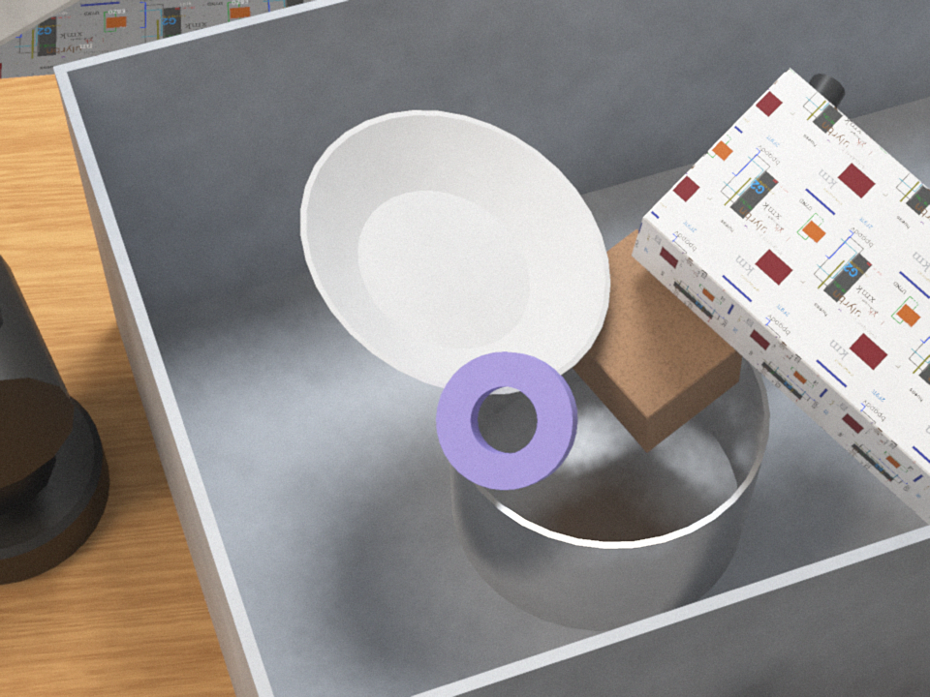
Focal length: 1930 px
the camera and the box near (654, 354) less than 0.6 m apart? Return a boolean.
false
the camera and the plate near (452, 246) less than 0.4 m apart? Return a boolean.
false
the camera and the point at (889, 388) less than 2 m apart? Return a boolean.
true
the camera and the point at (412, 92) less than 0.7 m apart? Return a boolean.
false
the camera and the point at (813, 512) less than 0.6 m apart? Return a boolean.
false
